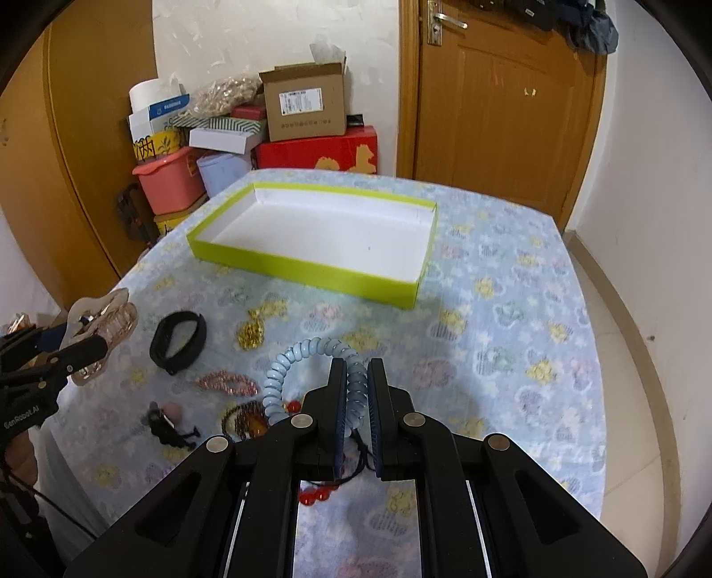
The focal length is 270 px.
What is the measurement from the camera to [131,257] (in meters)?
0.713

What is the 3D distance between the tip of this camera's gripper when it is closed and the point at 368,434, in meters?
0.068

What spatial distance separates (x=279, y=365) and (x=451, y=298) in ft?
0.588

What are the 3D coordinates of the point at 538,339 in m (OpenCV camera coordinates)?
(0.171, 0.038, 0.211)

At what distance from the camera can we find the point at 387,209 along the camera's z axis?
0.338 meters

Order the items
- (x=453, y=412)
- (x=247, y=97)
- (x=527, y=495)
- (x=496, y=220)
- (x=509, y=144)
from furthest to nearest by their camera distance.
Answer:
(x=509, y=144), (x=247, y=97), (x=496, y=220), (x=453, y=412), (x=527, y=495)

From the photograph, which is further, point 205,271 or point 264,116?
point 264,116

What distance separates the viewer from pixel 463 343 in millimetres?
215

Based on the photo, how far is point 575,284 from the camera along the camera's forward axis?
25.7cm

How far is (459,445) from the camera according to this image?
0.064m

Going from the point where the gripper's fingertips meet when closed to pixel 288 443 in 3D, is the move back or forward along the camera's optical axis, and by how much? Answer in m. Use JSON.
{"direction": "back", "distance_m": 0.067}

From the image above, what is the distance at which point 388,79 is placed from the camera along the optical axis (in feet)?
2.352

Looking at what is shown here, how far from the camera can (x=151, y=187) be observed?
26.85 inches

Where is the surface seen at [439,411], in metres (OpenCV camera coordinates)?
(0.060, 0.080, 0.176)

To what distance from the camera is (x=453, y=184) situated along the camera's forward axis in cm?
98.1

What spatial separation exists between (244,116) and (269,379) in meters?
0.833

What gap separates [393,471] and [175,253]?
0.381m

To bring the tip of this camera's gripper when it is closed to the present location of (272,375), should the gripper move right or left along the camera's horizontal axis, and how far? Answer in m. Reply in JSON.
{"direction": "left", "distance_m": 0.042}

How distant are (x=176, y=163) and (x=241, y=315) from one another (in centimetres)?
76.8

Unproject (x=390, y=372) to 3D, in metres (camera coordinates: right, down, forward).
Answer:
(0.027, 0.056, 0.201)

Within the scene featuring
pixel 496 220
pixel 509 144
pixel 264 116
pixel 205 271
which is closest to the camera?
pixel 205 271

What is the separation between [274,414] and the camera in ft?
0.372

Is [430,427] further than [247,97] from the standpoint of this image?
No

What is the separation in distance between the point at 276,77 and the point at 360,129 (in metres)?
0.342

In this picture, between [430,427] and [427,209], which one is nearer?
[430,427]

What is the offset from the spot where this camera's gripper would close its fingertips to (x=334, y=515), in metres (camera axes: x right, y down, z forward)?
(-0.014, 0.098, 0.001)

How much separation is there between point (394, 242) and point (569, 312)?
218mm
